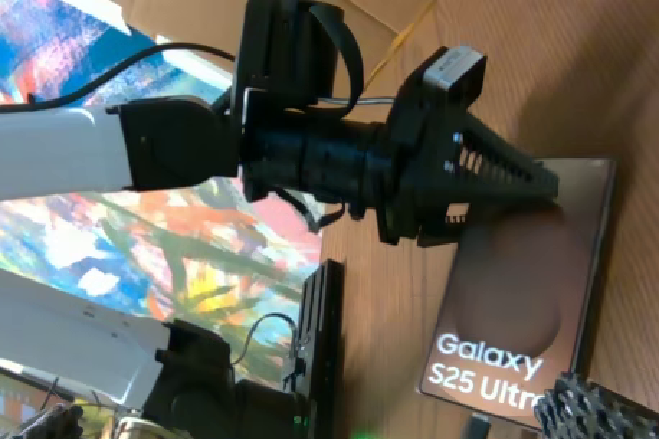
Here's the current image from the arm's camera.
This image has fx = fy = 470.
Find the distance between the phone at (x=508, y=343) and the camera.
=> 26 centimetres
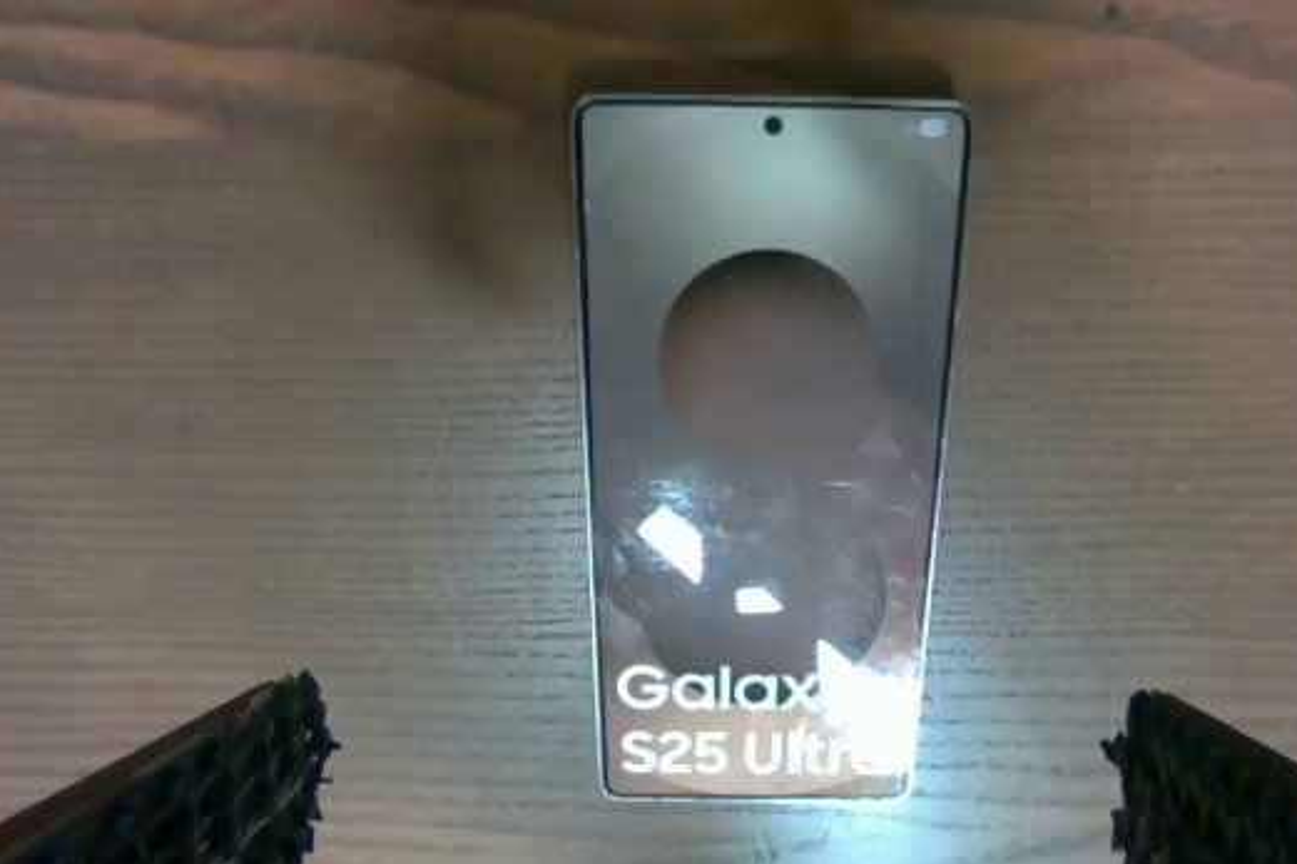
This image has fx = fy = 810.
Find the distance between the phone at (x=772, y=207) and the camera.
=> 16 centimetres
